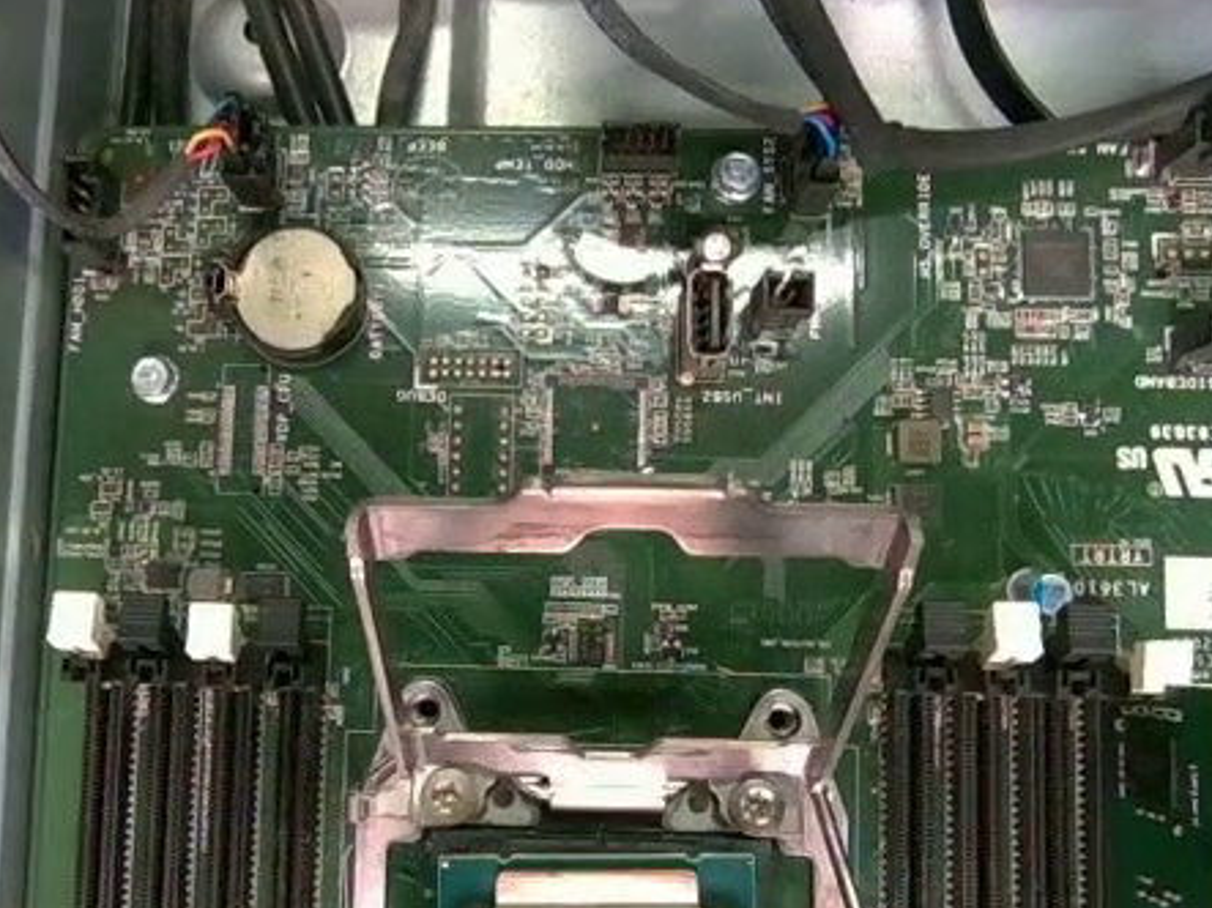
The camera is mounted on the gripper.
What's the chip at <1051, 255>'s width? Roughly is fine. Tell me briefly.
1 cm wide.
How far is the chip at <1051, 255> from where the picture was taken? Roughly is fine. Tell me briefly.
That's 17 cm.
